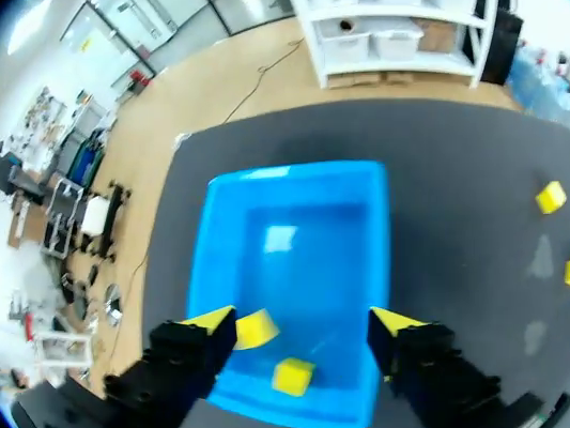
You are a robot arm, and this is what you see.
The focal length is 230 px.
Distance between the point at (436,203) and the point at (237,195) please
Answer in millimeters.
The real-world distance between the point at (436,203) and the point at (237,195) is approximately 226 mm.
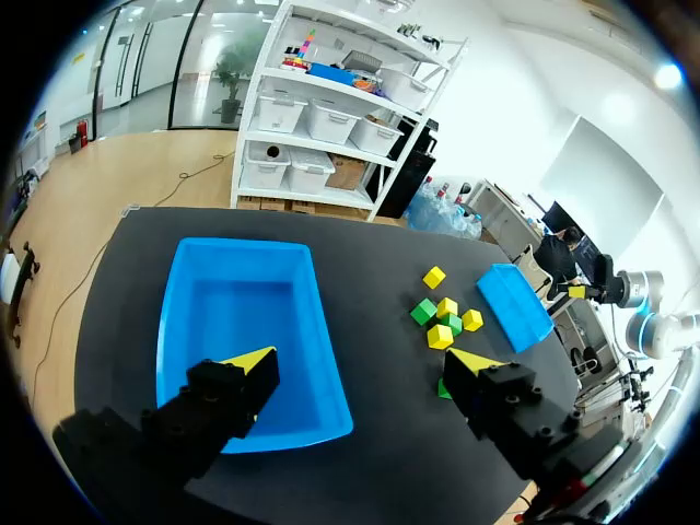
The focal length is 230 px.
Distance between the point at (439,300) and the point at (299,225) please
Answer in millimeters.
The real-world distance between the point at (439,300) and the point at (299,225) is approximately 310 mm.
